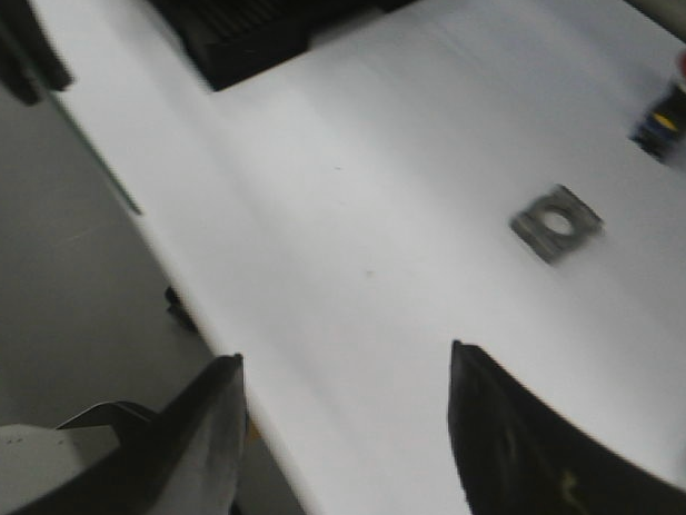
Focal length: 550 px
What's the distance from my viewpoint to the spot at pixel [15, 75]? approximately 150 mm
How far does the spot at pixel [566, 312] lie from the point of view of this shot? approximately 363 mm
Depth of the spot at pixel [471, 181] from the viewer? approximately 409 mm
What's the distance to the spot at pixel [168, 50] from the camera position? approximately 461 mm
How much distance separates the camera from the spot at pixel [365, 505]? approximately 304 mm
